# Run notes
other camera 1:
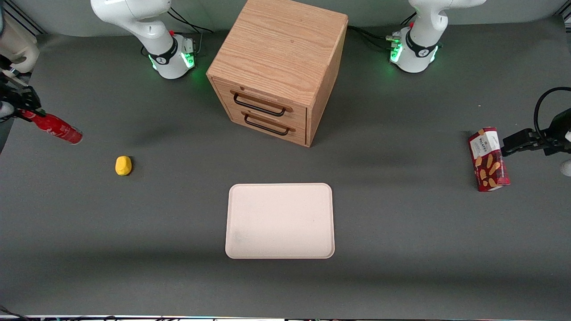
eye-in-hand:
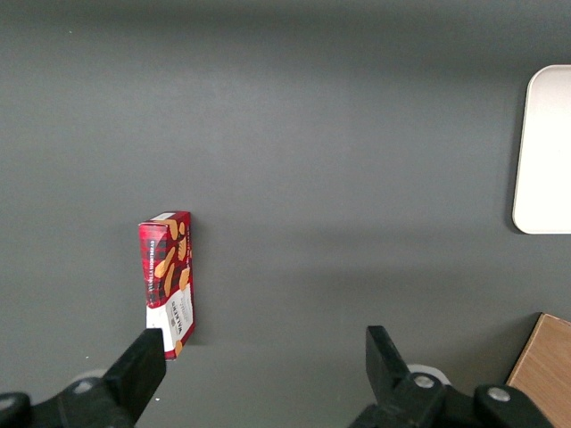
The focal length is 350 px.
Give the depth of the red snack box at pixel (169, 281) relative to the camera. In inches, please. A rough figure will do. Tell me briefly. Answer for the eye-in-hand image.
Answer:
About 19 inches from the camera.
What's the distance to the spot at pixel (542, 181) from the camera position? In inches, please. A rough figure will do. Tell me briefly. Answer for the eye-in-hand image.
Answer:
Roughly 21 inches from the viewpoint.
